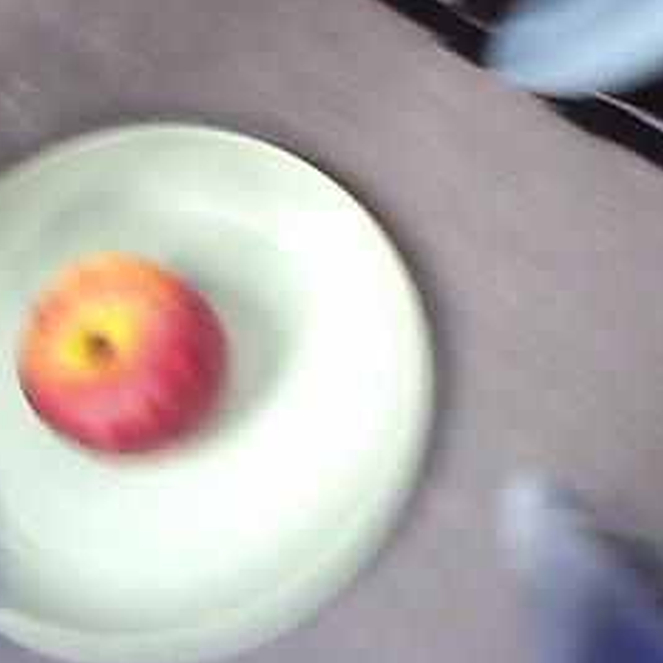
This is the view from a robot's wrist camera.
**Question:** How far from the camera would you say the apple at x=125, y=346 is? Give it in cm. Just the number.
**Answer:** 36.4

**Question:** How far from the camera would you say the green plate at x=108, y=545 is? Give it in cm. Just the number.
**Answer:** 41.0

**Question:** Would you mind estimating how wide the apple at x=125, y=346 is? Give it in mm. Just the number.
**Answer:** 70

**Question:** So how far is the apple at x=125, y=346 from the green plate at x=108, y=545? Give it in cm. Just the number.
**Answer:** 8.9

